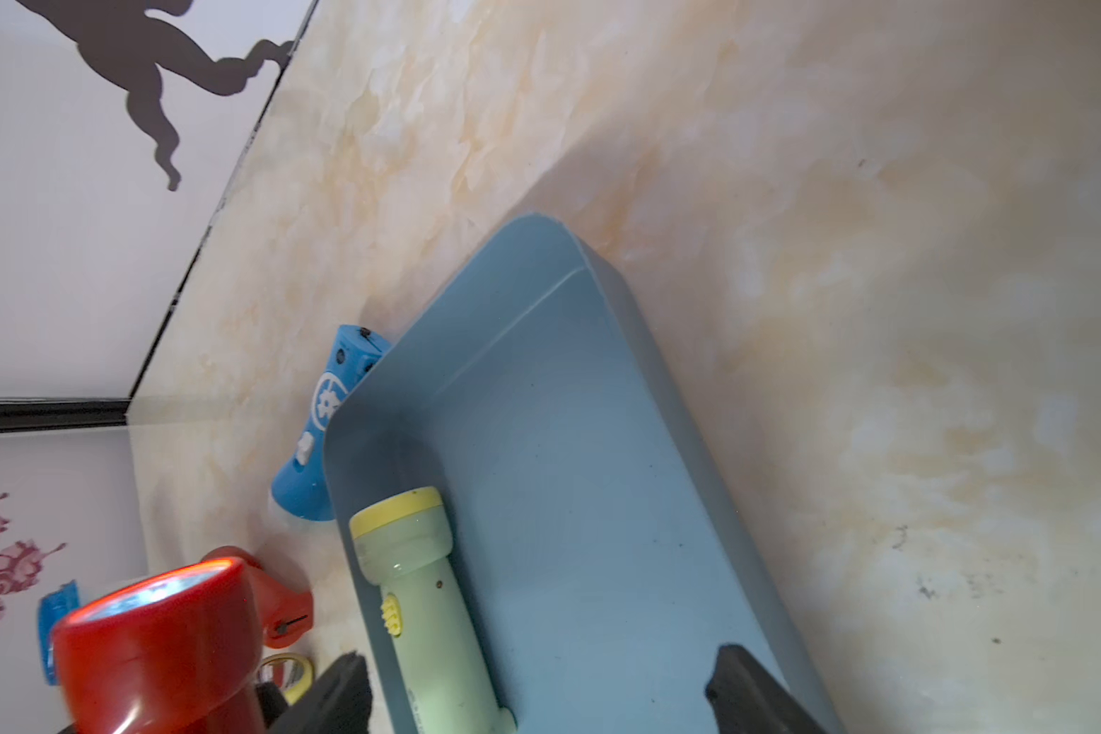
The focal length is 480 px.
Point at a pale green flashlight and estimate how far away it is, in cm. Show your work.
Pixel: (429, 631)
Edge pixels: (394, 652), (473, 626)
Size in pixels = √((473 - 394)² + (652 - 626)²) = 83 px
Physical size ≈ 3.8 cm
Depth = focal length · physical size / size in pixels = 480 · 3.8 / 83 = 22.0 cm
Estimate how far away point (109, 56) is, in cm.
35.9
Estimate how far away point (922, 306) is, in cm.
13.1
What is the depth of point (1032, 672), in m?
0.120
